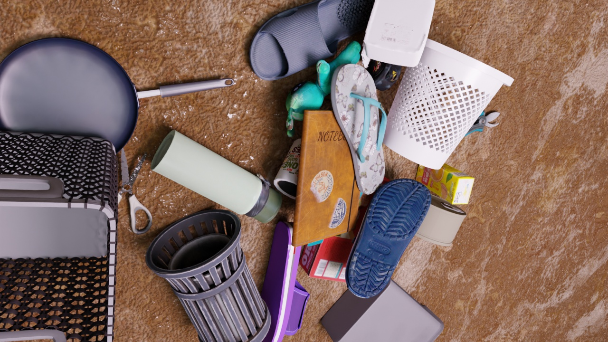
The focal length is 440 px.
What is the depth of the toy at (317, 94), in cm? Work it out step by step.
Opposite edges: (359, 43), (286, 125)
Real size across the line of sight ≈ 18.8 cm
Size in pixels = √((359 - 286)² + (125 - 43)²) = 110 px
Depth = focal length × real size / size in pixels = 440 × 18.8 / 110 = 75.2 cm
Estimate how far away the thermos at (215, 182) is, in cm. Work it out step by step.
Opposite edges: (158, 146), (279, 208)
Real size across the line of sight ≈ 23.8 cm
Size in pixels = √((279 - 158)² + (208 - 146)²) = 136 px
Depth = focal length × real size / size in pixels = 440 × 23.8 / 136 = 77.0 cm
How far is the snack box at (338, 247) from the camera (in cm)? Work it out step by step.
Opposite edges: (361, 206), (340, 282)
Real size across the line of sight ≈ 16.2 cm
Size in pixels = √((361 - 340)² + (282 - 206)²) = 79 px
Depth = focal length × real size / size in pixels = 440 × 16.2 / 79 = 90.2 cm
